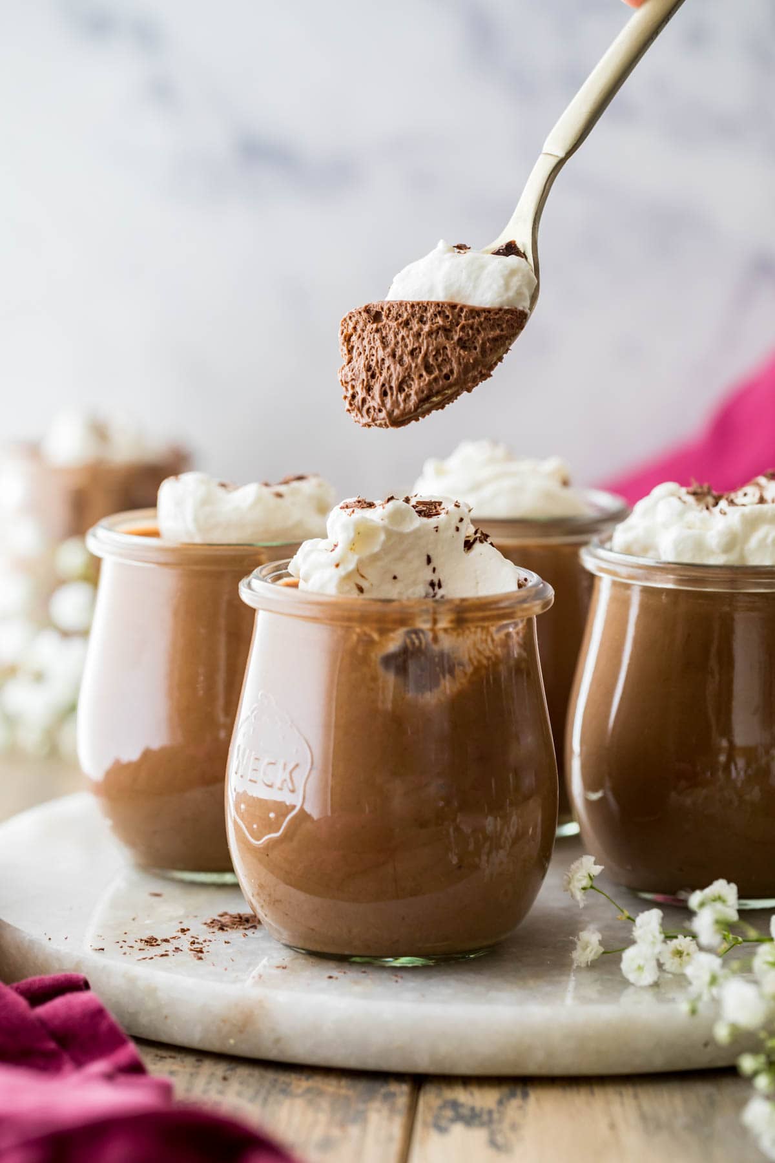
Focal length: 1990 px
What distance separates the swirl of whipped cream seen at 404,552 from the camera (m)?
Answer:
0.419m
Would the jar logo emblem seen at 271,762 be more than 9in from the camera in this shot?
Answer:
yes
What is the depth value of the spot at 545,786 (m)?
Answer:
0.430m
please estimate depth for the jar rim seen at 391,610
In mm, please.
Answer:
407mm
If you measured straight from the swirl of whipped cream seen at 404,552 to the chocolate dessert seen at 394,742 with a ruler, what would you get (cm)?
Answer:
4.0cm
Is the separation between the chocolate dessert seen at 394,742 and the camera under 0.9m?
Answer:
yes
